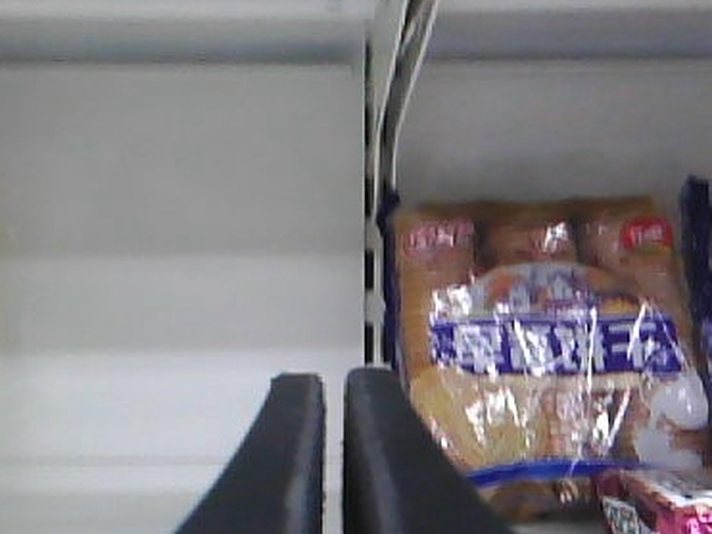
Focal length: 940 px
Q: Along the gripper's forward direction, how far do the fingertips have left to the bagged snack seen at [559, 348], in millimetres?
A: About 366 mm.
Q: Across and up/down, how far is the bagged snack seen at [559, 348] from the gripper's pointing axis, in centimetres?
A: 13.4 cm right; 19.5 cm down.
